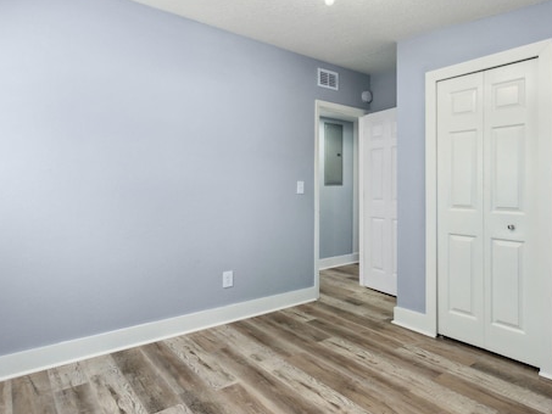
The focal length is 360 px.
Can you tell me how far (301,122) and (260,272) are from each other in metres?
1.57

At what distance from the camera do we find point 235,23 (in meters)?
3.01

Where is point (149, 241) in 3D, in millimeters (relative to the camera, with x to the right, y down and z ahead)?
(-961, 259, 2935)

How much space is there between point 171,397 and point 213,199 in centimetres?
154

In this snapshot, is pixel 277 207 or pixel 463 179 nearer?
pixel 463 179

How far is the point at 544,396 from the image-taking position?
204 centimetres

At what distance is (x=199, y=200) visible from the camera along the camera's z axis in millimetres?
3156

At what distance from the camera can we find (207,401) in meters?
2.17

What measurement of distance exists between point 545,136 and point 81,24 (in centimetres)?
327

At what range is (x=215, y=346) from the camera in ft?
9.42

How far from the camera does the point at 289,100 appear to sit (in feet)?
11.9

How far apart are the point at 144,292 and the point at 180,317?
1.23ft

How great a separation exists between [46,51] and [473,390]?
3454mm

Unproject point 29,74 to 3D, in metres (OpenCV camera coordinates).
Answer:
(-1.56, -0.86, 2.46)

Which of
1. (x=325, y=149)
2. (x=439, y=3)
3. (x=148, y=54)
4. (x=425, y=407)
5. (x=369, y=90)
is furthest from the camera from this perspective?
(x=325, y=149)

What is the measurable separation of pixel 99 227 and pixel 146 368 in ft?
3.35

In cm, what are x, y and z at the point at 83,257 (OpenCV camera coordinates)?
(-131, 34, 269)

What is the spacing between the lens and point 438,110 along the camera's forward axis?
286cm

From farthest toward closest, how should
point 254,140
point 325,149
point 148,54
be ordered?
point 325,149, point 254,140, point 148,54

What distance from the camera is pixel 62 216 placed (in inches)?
103

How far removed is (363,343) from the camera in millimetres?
2833

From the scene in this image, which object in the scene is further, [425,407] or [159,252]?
[159,252]

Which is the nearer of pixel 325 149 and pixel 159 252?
pixel 159 252
